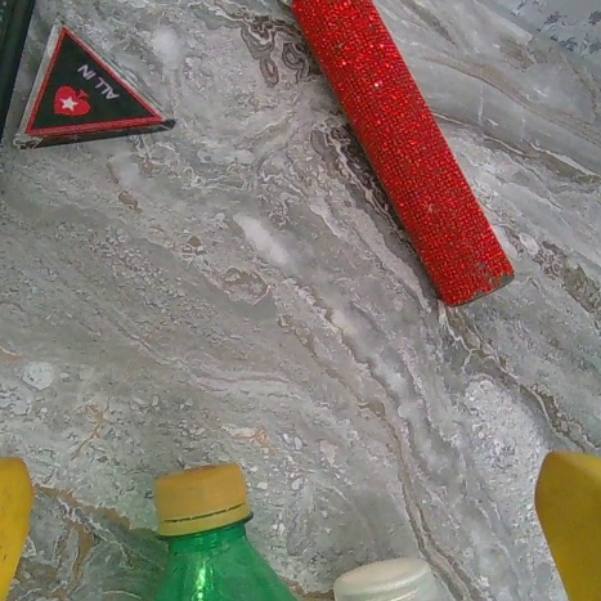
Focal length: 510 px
Turn the image a quarter turn anticlockwise: which of the small triangular card seen at (83,101) or the green bottle seen at (203,511) is then nearer the left-hand edge? the small triangular card
Looking through the wrist camera, on which side of the gripper would you find the small triangular card seen at (83,101): right or left? left
An instruction says 'move ___ from the green bottle seen at (203,511) to reach the small triangular card seen at (83,101)' in the camera's view. Which word would make it wrong, right or left? right
